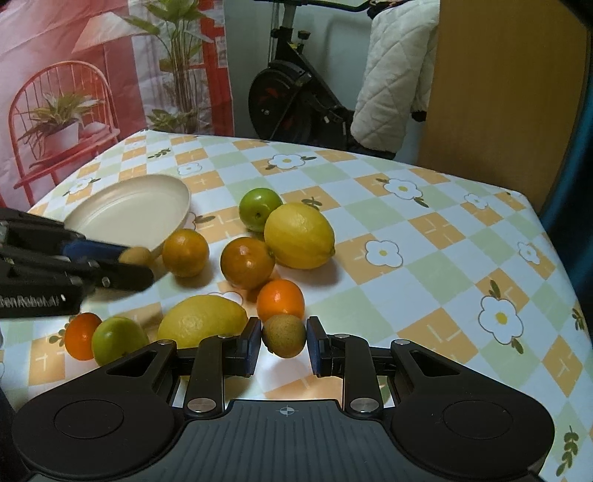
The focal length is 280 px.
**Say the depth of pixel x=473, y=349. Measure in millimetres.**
~189 mm

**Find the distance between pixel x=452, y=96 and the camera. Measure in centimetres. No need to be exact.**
~42 cm

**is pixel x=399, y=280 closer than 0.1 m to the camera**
no

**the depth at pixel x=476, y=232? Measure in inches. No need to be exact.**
~12 in

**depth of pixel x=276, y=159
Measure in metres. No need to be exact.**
~0.43 m

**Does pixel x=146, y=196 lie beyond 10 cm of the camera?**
yes

